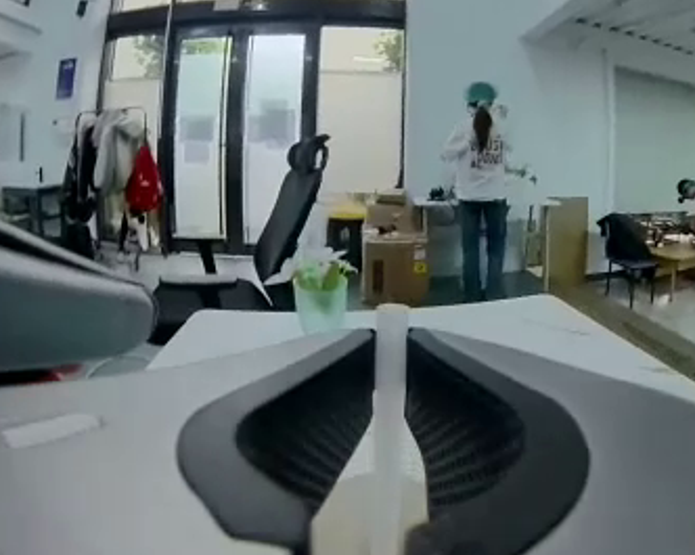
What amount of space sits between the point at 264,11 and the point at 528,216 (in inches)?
131.20

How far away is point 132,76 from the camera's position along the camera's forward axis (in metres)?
2.75

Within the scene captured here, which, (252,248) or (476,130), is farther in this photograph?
(252,248)

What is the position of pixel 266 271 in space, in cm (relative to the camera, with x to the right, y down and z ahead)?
(-30.6, -1.7, 123.0)

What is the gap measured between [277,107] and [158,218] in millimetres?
1755

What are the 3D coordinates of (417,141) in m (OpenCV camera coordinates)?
(0.644, -1.242, 2.683)

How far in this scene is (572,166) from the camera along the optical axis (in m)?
2.53

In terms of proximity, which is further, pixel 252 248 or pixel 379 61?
pixel 252 248

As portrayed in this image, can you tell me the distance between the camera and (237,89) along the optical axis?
2759 mm

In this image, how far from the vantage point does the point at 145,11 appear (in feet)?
7.94

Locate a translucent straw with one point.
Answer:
[384,472]

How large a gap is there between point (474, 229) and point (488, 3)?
7.447 ft

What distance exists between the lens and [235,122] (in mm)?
2878

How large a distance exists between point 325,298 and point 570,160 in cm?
321.9

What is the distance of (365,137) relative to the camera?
288.7 cm

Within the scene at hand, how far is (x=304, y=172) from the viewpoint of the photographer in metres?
1.21

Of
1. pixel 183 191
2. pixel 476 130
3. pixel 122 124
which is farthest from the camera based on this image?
pixel 183 191

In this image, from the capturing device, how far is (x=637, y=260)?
2311 mm
